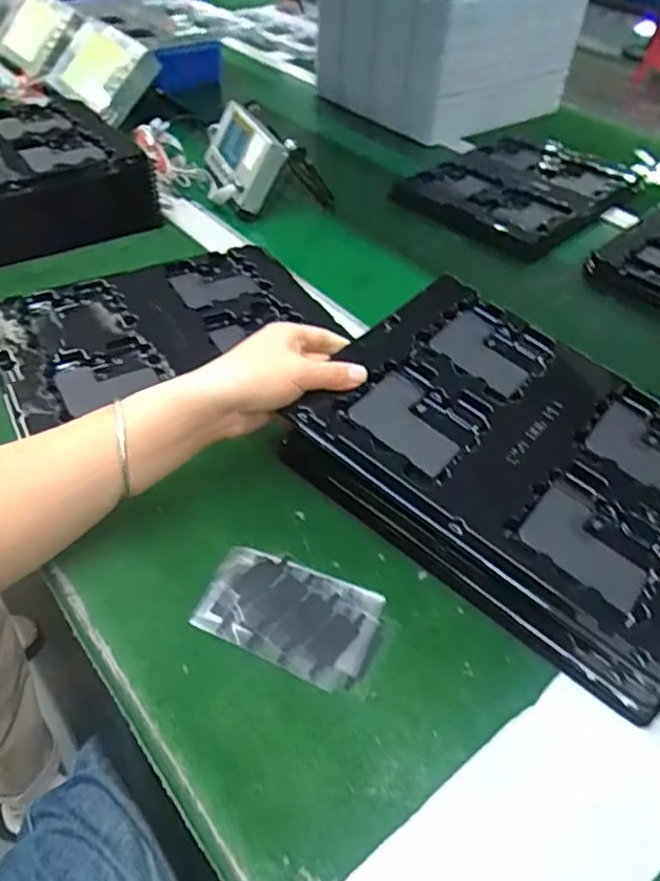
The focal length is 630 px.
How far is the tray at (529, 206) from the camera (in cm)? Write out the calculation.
Edge pixels: (391, 197), (637, 178)
Actual size ≈ 33.6 cm
Apparent size = √((637 - 391)² + (197 - 178)²) = 247 px
Depth = focal length × actual size / apparent size = 630 × 33.6 / 247 = 85.7 cm
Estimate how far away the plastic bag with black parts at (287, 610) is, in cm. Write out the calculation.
Edge pixels: (213, 576), (374, 655)
Actual size ≈ 11.2 cm
Apparent size = √((374 - 213)² + (655 - 576)²) = 179 px
Depth = focal length × actual size / apparent size = 630 × 11.2 / 179 = 39.4 cm
